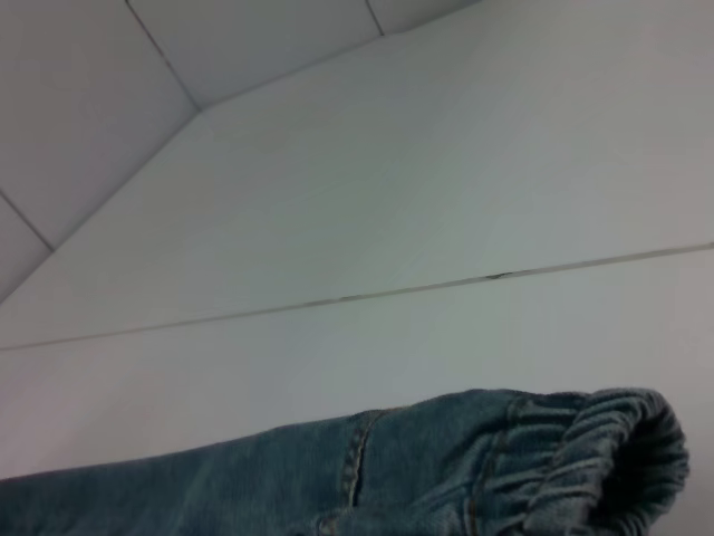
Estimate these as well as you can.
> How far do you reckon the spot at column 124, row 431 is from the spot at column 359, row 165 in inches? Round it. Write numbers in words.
thirteen inches
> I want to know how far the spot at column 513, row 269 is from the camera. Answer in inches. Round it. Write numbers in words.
sixteen inches
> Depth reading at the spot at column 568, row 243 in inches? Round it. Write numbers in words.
sixteen inches
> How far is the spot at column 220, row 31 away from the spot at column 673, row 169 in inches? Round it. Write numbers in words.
thirty-two inches
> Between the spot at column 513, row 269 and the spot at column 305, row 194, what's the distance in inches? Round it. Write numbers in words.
twelve inches
